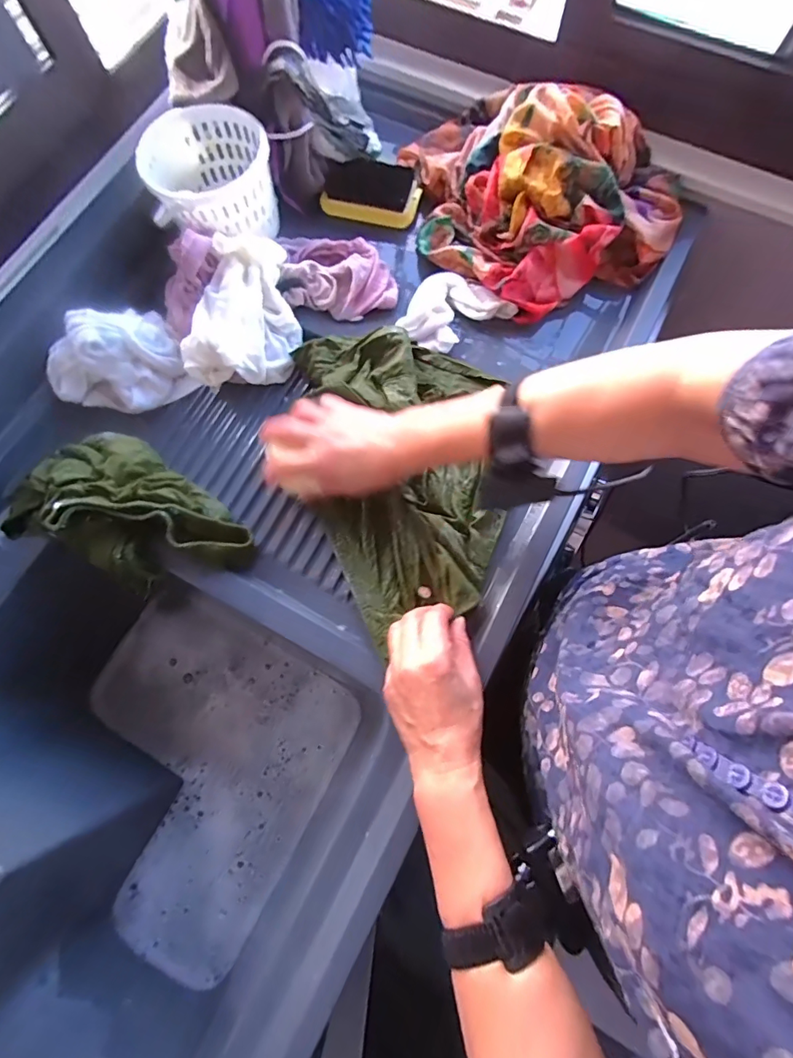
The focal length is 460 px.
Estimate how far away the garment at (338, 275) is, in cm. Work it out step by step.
Opposite edges: (278, 282), (396, 282)
Real size ≈ 13.6 cm
Size in the image = 396 − 278 = 118 px
Depth = focal length × real size / size in the image = 460 × 13.6 / 118 = 53.0 cm
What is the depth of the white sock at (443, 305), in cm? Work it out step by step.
Opposite edges: (431, 275), (508, 319)
Real size ≈ 10.0 cm
Size in the image = √((508 − 431)² + (319 − 275)²) = 89 px
Depth = focal length × real size / size in the image = 460 × 10.0 / 89 = 51.7 cm
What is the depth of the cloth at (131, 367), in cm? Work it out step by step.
Opposite edges: (48, 382), (199, 383)
Real size ≈ 16.4 cm
Size in the image = √((199 − 48)² + (383 − 382)²) = 151 px
Depth = focal length × real size / size in the image = 460 × 16.4 / 151 = 50.0 cm
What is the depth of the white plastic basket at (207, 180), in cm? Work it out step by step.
Opposite edges: (136, 171), (271, 171)
Real size ≈ 15.3 cm
Size in the image = 271 − 136 = 135 px
Depth = focal length × real size / size in the image = 460 × 15.3 / 135 = 52.1 cm
